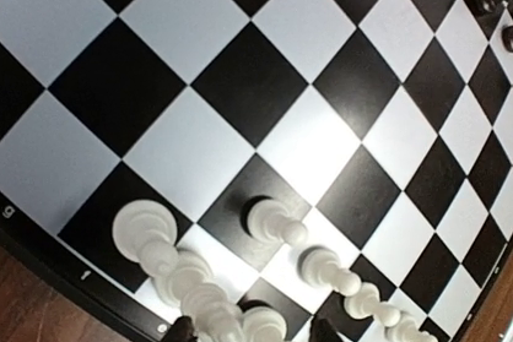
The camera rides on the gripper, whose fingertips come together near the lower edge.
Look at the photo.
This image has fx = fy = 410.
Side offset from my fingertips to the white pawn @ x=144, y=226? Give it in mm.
33 mm left
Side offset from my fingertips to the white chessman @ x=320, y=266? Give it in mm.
24 mm right
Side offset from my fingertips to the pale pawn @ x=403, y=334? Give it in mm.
67 mm right
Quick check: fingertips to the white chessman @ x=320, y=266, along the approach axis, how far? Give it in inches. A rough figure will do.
2 in
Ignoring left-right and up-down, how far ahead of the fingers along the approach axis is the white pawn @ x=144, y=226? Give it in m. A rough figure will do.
0.03 m
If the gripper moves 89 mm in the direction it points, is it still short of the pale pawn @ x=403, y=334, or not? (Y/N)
N
